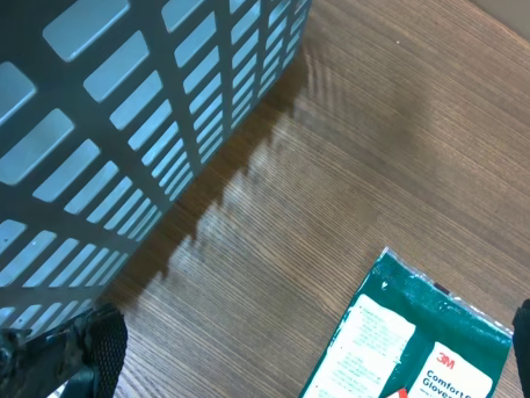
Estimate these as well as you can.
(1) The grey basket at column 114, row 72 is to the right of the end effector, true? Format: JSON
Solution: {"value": false}
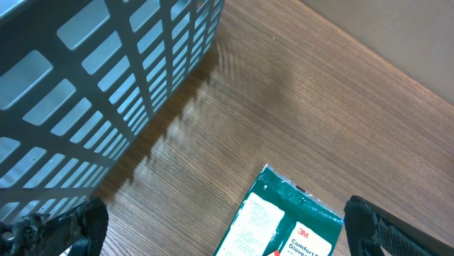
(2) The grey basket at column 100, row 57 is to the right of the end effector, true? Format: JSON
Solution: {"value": false}
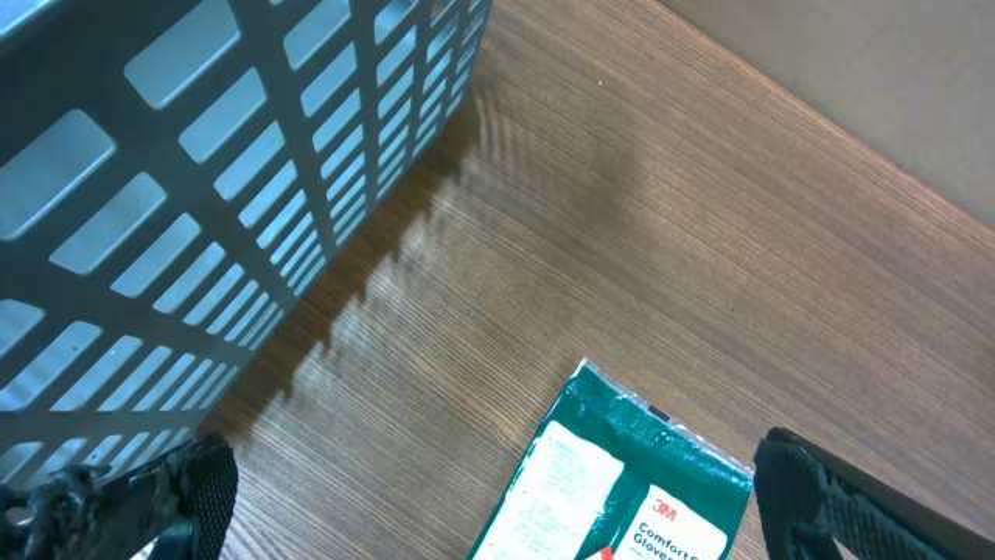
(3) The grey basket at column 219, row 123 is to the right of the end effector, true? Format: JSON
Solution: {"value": false}
